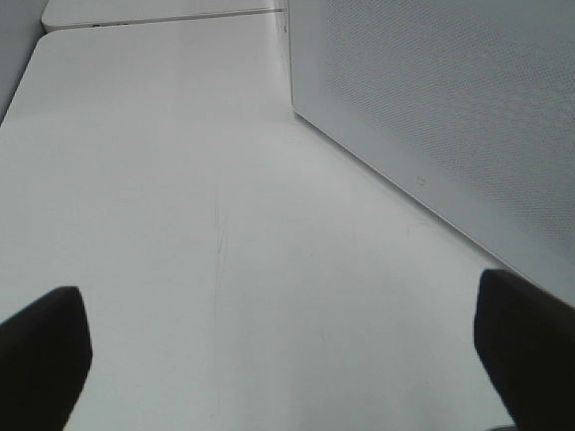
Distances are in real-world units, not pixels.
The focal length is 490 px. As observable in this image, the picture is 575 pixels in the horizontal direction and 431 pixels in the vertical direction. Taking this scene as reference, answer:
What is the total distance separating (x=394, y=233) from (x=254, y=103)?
0.766 ft

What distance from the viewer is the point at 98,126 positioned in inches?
21.93

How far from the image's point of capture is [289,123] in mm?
541

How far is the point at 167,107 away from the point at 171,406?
34.2cm

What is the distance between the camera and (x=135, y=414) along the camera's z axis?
1.183 ft

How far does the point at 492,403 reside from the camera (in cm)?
35.2

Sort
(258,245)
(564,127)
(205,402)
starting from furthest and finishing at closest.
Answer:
1. (258,245)
2. (205,402)
3. (564,127)

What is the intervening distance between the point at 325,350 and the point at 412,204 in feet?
0.544

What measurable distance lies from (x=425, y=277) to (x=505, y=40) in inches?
7.83

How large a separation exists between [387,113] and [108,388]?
312 millimetres

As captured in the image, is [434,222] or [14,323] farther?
[434,222]

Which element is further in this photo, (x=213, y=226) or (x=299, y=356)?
(x=213, y=226)

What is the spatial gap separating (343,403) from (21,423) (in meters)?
0.294

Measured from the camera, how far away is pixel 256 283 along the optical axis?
16.53 inches

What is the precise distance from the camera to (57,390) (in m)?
0.106

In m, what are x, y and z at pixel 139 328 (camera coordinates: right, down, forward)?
(-0.120, 0.091, 0.401)

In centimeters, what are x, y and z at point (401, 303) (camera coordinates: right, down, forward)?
(9.2, 7.1, 40.2)

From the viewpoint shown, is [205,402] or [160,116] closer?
[205,402]

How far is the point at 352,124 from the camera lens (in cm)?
46.7

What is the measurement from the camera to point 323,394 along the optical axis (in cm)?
36.2

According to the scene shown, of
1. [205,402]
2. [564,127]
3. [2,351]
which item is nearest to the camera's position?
[2,351]

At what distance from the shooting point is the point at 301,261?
0.431 m

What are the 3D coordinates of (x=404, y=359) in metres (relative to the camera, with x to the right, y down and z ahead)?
(0.088, 0.107, 0.374)
